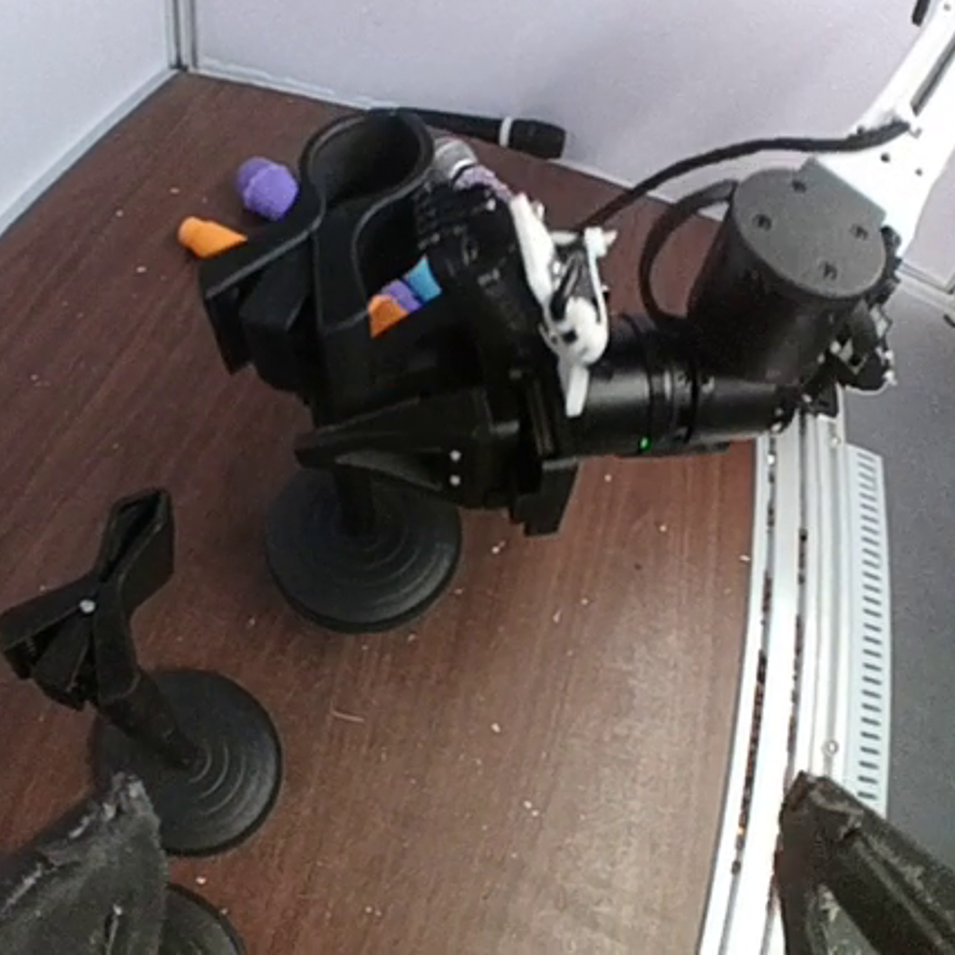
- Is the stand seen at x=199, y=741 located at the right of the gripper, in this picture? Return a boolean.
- False
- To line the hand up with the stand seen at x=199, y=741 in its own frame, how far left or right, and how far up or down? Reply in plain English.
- To center the stand seen at x=199, y=741 on the tool axis, the gripper moves 15.0 centimeters left and 21.9 centimeters down.
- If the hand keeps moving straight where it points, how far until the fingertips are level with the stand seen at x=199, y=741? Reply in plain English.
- Ignoring sideways offset, the stand seen at x=199, y=741 is ahead of the fingertips along the gripper's pointing direction by 21.1 centimeters.
